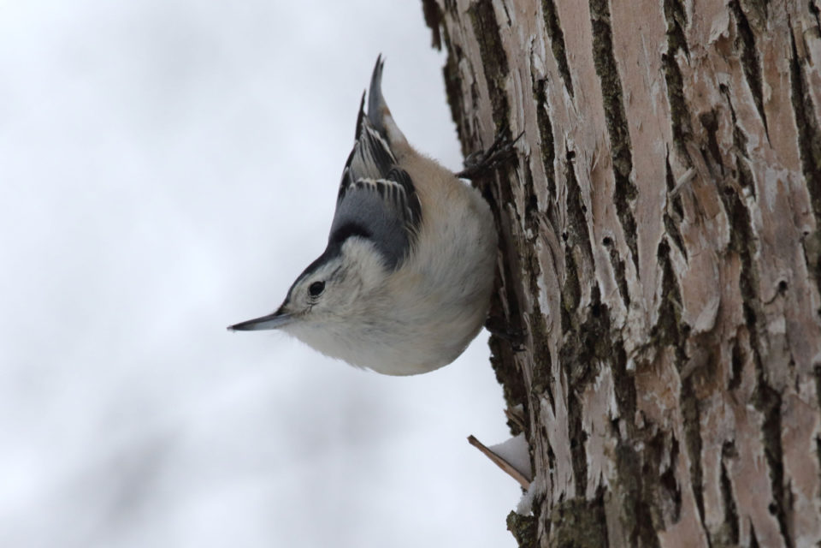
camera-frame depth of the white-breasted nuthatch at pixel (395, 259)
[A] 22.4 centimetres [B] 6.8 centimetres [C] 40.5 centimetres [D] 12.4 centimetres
[C]
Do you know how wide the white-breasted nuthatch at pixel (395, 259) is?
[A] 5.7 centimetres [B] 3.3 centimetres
[A]
